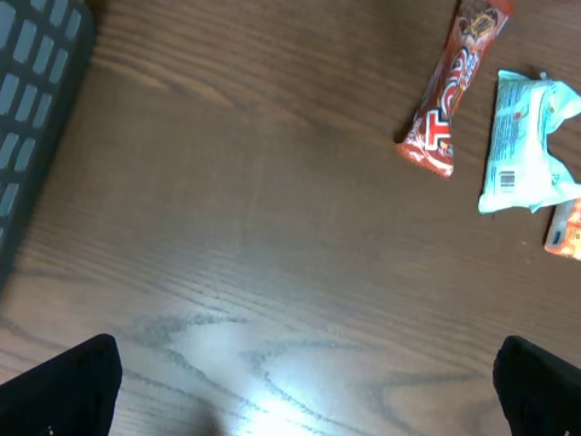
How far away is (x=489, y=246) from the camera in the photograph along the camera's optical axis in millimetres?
356

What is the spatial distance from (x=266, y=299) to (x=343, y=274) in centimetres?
7.3

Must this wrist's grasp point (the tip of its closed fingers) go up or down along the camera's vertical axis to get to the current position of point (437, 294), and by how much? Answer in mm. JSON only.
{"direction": "down", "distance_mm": 37}

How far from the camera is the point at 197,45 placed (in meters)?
0.36

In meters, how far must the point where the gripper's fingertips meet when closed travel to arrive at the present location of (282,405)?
0.30

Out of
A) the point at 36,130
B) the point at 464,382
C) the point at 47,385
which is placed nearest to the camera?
the point at 47,385

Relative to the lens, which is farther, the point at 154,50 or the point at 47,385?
the point at 154,50

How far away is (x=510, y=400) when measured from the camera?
0.09 meters

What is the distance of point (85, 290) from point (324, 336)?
22.2 cm

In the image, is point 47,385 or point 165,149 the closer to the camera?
point 47,385

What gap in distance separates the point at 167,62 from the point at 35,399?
0.34m

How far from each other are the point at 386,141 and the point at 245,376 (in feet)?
0.82

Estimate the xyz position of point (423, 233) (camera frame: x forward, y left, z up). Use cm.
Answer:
(35.7, -12.2, -1.4)

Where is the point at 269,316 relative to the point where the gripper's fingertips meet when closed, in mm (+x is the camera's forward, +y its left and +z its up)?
(265, 22, -56)

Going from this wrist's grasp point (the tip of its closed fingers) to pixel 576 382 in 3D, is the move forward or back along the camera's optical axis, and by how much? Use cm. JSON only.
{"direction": "back", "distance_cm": 2.8}

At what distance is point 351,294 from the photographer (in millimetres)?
358

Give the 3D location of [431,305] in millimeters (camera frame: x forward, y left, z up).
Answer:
(357, -130, -81)

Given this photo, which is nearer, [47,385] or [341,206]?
[47,385]

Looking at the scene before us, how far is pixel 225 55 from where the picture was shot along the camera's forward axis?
1.178 feet

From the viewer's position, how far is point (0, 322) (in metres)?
0.36

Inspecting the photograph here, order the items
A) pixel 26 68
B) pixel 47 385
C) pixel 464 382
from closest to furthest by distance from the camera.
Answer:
pixel 47 385 < pixel 26 68 < pixel 464 382

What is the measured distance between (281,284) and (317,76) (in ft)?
0.63

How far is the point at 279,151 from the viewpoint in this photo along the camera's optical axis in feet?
1.18

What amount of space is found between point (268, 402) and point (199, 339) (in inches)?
3.37

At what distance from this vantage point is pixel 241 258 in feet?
1.18

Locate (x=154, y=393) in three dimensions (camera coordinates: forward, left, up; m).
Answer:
(0.361, 0.124, -0.160)

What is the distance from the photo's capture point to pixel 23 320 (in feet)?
1.19
